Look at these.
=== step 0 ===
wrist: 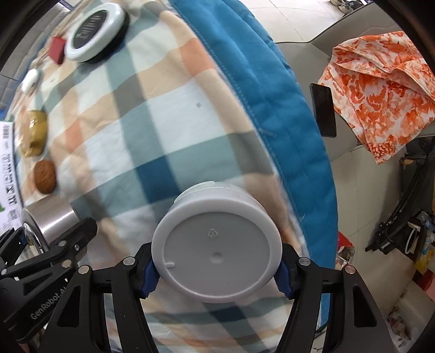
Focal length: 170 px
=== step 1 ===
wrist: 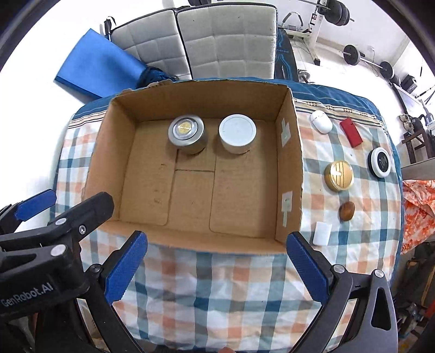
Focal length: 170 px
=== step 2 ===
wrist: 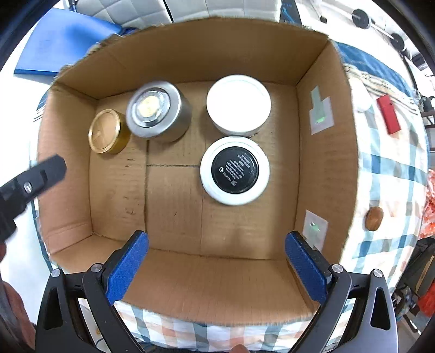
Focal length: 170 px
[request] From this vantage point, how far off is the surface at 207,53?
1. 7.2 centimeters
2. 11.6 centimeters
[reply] 2
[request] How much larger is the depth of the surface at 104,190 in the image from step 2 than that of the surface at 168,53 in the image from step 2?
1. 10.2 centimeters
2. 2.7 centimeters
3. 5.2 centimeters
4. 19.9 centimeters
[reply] 1
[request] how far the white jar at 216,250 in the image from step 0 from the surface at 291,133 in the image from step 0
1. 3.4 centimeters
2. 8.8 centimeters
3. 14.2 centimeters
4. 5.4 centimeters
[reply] 2
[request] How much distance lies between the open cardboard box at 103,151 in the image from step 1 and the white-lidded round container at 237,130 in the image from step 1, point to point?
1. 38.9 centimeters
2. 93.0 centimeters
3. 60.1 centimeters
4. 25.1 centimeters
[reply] 4
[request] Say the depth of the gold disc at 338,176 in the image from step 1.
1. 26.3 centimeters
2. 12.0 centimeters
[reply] 1
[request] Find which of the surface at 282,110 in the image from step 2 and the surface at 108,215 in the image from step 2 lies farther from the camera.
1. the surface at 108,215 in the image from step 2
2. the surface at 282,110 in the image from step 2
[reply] 1
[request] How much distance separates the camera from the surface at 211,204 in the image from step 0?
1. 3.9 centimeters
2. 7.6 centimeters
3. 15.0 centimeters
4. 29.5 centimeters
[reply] 2
